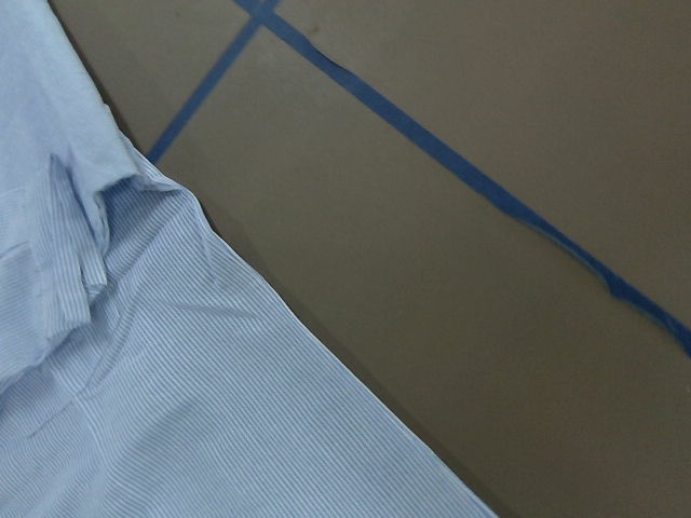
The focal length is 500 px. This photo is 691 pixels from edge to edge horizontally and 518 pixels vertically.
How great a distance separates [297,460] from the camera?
27.5cm

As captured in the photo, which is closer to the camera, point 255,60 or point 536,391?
point 536,391

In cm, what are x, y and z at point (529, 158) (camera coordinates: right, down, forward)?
(9.3, -5.1, 25.4)

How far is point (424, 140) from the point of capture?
27.1cm

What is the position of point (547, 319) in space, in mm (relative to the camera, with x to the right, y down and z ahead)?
(99, 31, 246)

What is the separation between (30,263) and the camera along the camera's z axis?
13.07 inches

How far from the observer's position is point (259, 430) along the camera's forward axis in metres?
0.284

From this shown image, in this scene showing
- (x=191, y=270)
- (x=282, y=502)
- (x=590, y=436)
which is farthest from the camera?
(x=191, y=270)

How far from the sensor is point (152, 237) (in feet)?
1.029

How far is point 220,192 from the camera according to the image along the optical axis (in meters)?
0.305

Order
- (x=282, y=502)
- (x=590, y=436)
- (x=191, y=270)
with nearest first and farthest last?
(x=590, y=436), (x=282, y=502), (x=191, y=270)

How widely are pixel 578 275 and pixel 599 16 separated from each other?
0.431ft

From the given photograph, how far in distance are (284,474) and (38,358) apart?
0.173 metres

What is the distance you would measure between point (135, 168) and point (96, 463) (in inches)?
7.21

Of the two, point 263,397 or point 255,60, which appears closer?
point 263,397

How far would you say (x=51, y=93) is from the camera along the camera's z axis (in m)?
0.328

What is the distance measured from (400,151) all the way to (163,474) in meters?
0.232

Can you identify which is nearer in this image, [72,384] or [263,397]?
[263,397]

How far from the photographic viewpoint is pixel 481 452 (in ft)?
0.817

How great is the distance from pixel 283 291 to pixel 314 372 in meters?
0.049

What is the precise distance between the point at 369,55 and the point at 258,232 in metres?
0.120

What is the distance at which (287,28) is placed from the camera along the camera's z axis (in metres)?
0.301

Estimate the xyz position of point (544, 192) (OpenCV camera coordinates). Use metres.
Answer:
(0.099, -0.033, 0.251)
